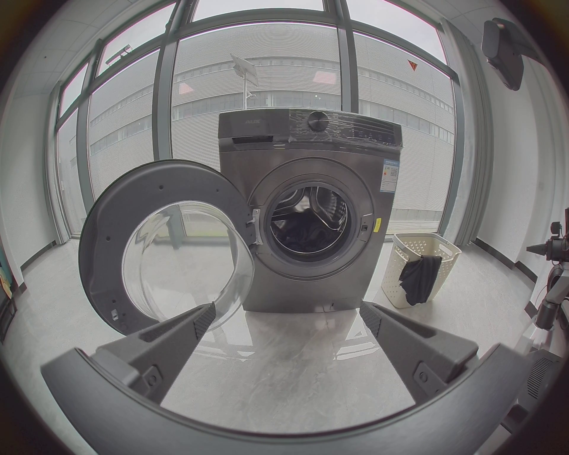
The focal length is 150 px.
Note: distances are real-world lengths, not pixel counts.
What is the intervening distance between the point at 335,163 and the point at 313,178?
0.257ft

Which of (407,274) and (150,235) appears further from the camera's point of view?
(407,274)

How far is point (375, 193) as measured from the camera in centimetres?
45.8

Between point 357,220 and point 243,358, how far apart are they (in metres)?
0.685

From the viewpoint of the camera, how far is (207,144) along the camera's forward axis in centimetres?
105.8

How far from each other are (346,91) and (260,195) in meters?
1.083

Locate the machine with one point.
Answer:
(308, 206)

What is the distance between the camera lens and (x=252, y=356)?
49.0 cm

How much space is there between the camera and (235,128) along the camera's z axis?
0.382m

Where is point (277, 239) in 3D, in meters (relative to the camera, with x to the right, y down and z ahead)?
(-0.030, 0.051, 0.607)

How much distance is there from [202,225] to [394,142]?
1.941 ft

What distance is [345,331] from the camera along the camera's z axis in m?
0.590

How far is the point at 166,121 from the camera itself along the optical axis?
897mm

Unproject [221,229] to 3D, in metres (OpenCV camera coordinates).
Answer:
(-0.147, 0.006, 0.342)

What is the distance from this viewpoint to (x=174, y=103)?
886mm

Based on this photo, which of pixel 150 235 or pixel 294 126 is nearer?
pixel 150 235

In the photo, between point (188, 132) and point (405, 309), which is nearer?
point (405, 309)

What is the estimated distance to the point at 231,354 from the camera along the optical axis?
488 mm
